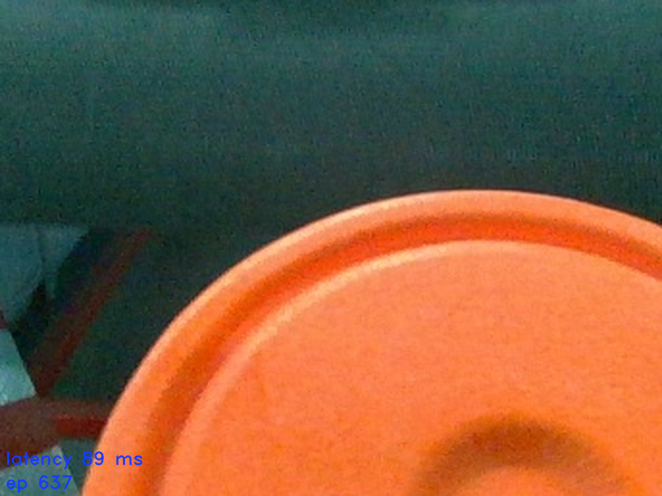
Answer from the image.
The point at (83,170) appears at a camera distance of 0.227 metres.
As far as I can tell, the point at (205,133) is 0.220 metres from the camera.
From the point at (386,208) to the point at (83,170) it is 0.171 metres.
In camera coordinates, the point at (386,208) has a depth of 0.075 metres.
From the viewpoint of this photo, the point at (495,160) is 0.221 metres away.
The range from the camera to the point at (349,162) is 0.224 metres.
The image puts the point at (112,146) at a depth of 0.221 metres.
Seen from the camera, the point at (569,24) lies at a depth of 0.221 metres.
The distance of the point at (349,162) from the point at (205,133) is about 0.041 metres.
